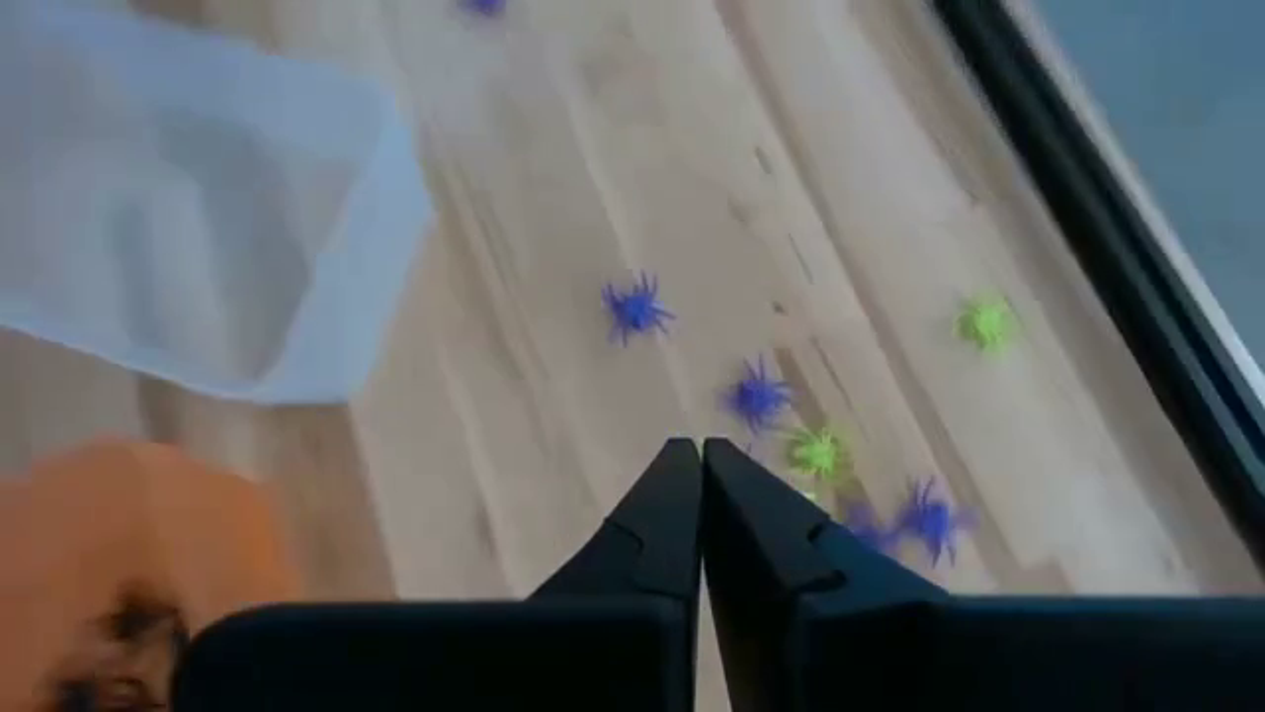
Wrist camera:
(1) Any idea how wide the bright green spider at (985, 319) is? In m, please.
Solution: I'd estimate 0.025 meters.
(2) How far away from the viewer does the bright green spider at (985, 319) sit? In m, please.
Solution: The depth is 0.270 meters.
